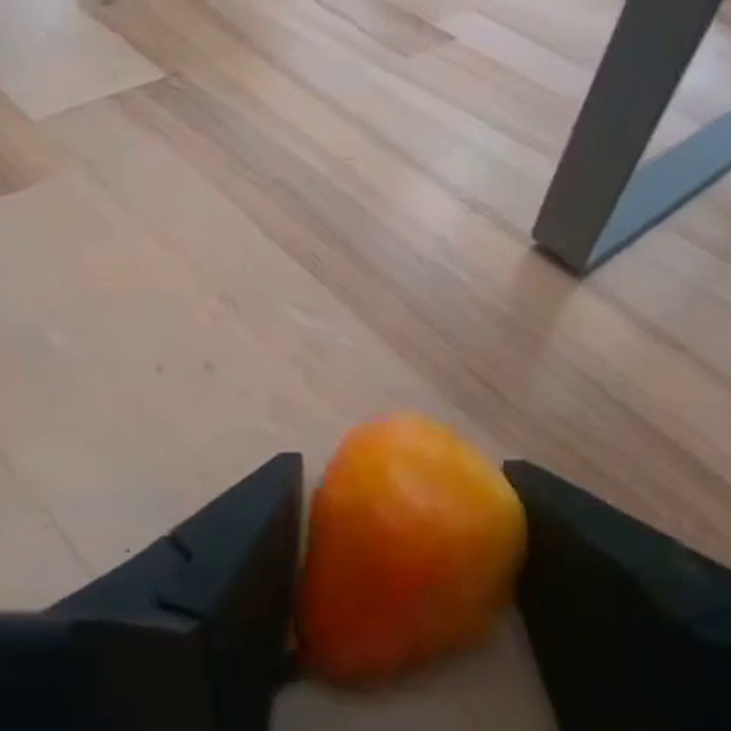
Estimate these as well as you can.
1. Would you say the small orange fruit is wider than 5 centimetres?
No
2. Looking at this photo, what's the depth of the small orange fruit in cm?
8.4 centimetres
